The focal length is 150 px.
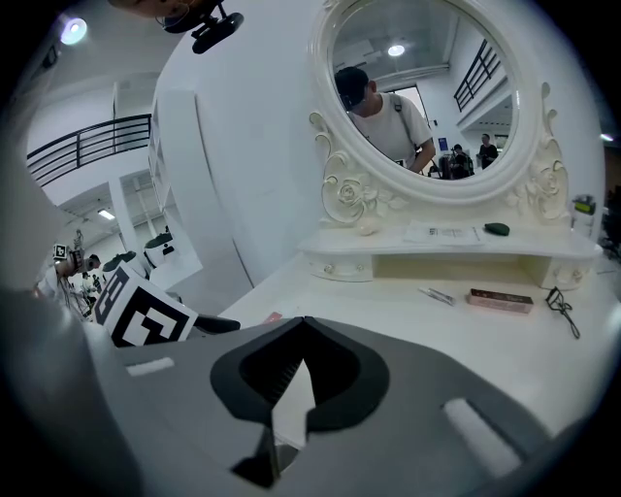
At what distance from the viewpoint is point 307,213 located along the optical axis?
1.666 ft

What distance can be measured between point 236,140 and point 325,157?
492 millimetres

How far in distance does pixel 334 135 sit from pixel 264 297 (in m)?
0.443

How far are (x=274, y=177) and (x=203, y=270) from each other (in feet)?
2.199

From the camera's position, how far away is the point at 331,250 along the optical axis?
305mm

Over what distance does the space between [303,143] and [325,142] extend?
0.112m

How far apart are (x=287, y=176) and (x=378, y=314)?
0.489m

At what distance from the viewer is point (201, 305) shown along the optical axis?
72.0 cm

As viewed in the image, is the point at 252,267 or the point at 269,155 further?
the point at 252,267

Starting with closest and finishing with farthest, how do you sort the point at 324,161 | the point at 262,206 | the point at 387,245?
the point at 387,245, the point at 324,161, the point at 262,206

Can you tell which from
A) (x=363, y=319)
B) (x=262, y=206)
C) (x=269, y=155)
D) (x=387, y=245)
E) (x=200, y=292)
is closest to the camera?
(x=363, y=319)

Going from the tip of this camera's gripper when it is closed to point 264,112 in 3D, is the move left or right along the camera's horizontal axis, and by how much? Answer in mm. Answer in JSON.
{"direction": "left", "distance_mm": 155}

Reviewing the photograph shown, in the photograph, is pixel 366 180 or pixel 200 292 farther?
pixel 200 292

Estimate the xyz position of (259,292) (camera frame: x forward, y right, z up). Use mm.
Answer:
(379, -132, -131)

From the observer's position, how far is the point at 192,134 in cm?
62.2

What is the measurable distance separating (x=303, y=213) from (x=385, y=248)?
1.091 feet

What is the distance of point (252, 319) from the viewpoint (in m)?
0.285

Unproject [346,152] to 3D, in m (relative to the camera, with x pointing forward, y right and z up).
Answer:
(0.314, 0.094, 0.222)

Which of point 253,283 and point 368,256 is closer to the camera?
point 368,256

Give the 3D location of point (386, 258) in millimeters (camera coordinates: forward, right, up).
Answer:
(369, 214, -38)

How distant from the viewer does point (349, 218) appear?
0.388m

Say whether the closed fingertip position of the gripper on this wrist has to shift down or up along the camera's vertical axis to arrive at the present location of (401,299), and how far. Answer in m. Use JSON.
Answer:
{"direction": "down", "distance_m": 0.049}

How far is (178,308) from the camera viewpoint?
96 millimetres

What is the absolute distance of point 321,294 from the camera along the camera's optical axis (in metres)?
0.316

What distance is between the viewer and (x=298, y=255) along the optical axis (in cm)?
54.8

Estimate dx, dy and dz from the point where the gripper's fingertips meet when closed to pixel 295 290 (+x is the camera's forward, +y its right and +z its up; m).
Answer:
(0.247, -0.024, -0.061)

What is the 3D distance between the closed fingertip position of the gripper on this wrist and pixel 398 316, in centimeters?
19.8
